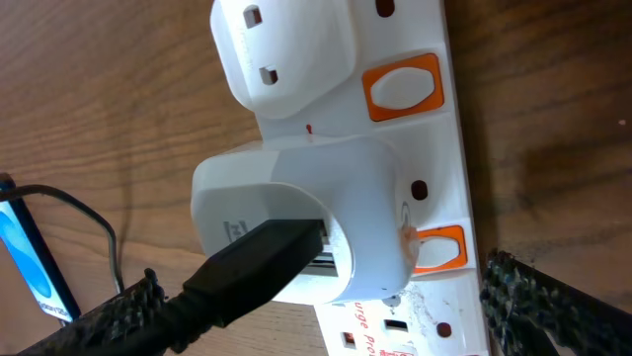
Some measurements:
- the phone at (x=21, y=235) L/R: left
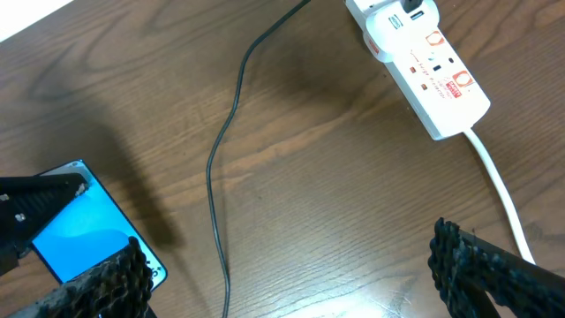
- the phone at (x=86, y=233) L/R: left
